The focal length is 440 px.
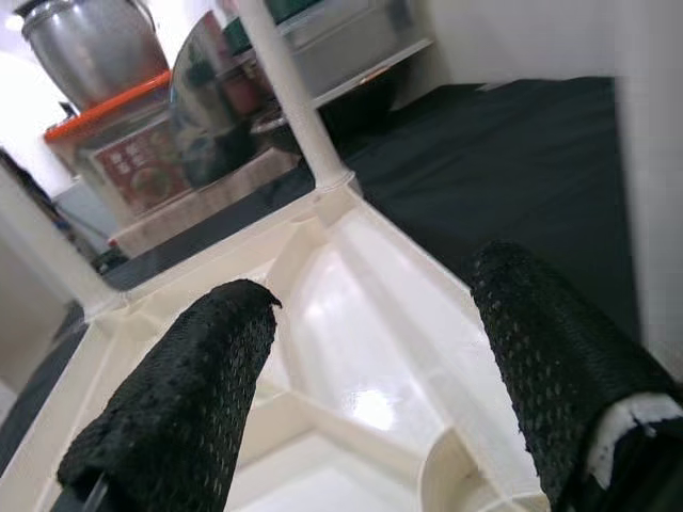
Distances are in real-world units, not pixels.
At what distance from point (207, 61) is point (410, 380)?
3.574 ft

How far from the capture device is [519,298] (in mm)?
81

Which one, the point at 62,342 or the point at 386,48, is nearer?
the point at 62,342

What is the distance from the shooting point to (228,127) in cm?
114.0

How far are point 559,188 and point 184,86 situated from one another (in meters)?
0.971

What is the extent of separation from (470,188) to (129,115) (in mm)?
922

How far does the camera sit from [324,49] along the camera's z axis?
2.587 ft

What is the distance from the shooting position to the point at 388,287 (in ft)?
1.166

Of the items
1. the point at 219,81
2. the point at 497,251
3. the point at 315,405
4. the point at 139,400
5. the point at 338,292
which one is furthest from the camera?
the point at 219,81

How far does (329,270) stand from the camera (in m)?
0.429

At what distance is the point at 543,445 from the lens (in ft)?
0.238

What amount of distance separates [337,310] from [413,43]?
0.667 m

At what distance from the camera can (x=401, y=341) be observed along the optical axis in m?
0.294

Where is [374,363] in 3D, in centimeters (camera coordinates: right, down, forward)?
(1.8, 7.1, 29.0)

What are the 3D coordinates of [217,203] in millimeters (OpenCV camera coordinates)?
(-335, -139, 1129)

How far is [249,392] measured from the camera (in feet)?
0.286

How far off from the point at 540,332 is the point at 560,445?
0.69 inches

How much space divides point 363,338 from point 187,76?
995 mm

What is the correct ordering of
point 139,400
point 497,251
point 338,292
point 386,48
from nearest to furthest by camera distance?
1. point 139,400
2. point 497,251
3. point 338,292
4. point 386,48

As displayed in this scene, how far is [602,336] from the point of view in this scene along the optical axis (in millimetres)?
65

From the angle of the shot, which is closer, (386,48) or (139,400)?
(139,400)

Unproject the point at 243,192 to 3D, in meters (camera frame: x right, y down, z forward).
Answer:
(-0.268, -0.168, 1.142)

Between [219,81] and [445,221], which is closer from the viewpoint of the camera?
[445,221]
